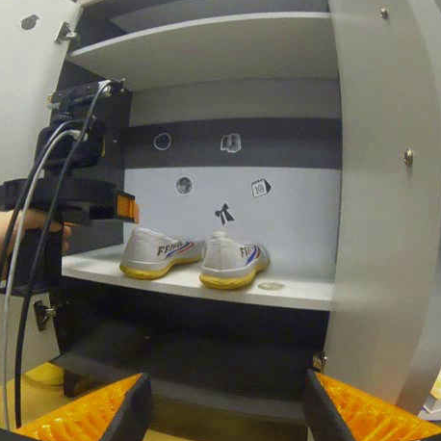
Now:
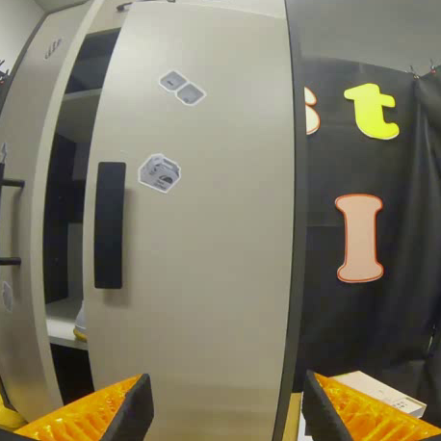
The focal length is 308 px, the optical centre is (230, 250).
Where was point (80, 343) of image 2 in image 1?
[130, 280]
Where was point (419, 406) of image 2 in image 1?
out of view
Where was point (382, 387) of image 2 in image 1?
out of view
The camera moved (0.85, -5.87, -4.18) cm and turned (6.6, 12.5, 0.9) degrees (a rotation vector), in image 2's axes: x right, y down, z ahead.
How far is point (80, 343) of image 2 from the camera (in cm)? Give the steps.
In image 1: (130, 280)
Lens distortion: too large to triangulate
Depth ≈ 42.2 cm
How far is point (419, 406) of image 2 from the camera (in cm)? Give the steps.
In image 1: out of view, so can't triangulate
Depth ≈ 54.7 cm
